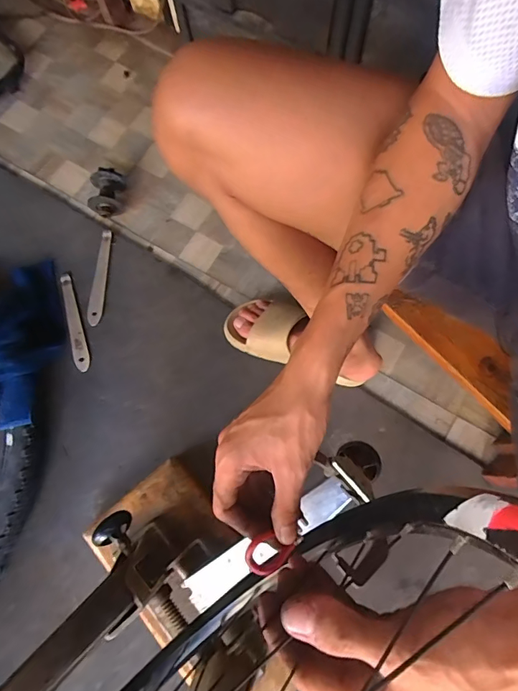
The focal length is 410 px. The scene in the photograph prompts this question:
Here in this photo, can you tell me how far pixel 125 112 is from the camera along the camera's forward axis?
90.8 centimetres

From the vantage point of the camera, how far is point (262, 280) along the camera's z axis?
2.639ft

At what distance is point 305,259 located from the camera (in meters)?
0.485

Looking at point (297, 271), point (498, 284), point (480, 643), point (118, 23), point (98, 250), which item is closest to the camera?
point (480, 643)

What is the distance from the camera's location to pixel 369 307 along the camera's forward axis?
32.9 cm

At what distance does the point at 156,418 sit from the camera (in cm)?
73.7

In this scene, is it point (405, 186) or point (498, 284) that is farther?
point (498, 284)

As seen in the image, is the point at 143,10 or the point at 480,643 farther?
the point at 143,10

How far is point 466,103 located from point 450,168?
0.047 metres

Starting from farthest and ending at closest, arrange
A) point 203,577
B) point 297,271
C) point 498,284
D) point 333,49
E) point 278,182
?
point 333,49, point 203,577, point 297,271, point 498,284, point 278,182

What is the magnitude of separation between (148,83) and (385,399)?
0.856 meters

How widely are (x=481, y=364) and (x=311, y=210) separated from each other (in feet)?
1.009

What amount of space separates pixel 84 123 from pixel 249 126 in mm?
755

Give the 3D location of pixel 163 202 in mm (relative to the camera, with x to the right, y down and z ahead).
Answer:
(-199, -299, 847)

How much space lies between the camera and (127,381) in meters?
0.743

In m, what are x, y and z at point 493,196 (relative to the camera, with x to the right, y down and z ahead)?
(0.224, -0.142, 0.387)

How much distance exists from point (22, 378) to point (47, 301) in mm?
155

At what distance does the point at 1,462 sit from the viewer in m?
0.678

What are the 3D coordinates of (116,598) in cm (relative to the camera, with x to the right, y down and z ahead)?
(-14.8, 26.3, 42.2)

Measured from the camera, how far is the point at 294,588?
29.1 cm

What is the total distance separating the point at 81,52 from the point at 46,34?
107 mm

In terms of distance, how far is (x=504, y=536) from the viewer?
0.515ft

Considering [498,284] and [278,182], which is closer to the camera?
[278,182]
